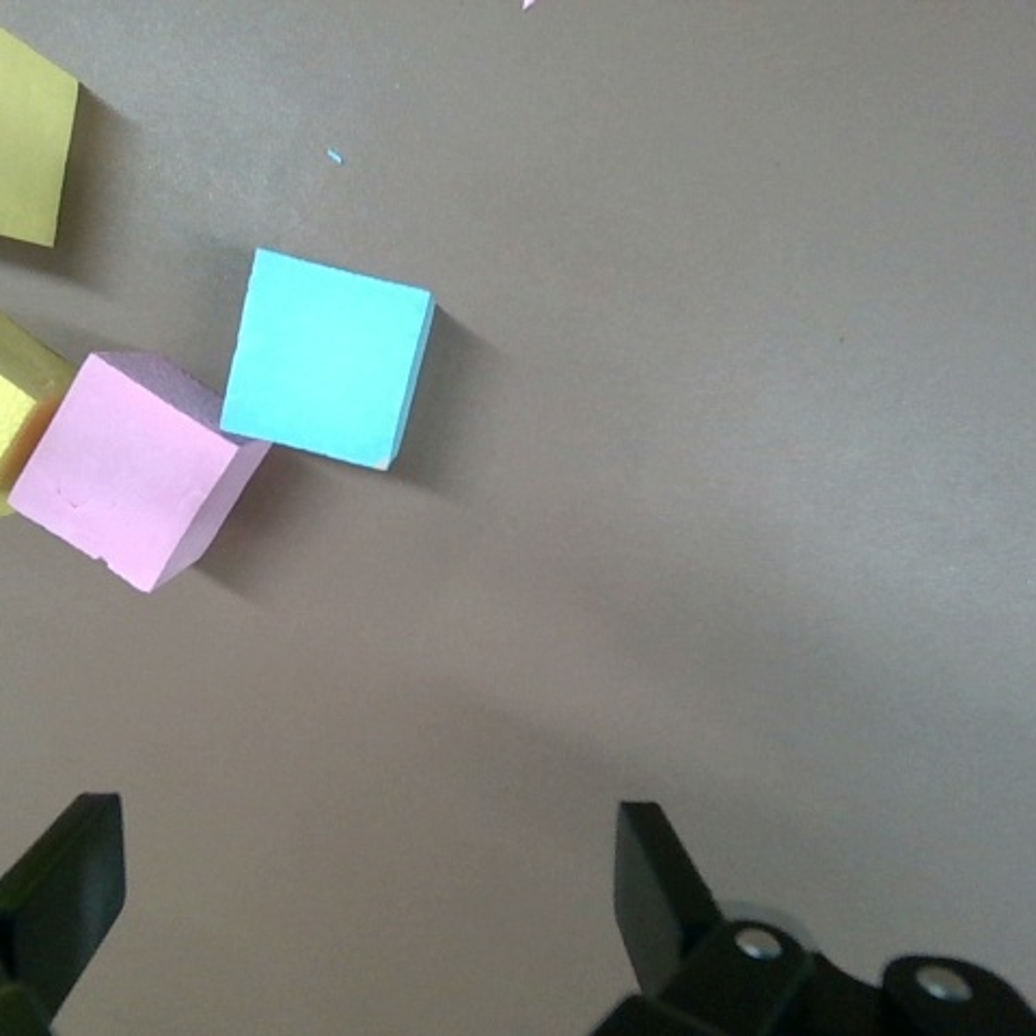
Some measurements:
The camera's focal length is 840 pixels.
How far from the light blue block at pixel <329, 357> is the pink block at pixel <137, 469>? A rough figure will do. 8cm or so.
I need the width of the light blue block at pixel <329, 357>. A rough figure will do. I'd say 6cm.
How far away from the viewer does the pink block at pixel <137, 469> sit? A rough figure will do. 29cm.
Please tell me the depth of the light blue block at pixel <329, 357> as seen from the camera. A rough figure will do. Estimated at 28cm.
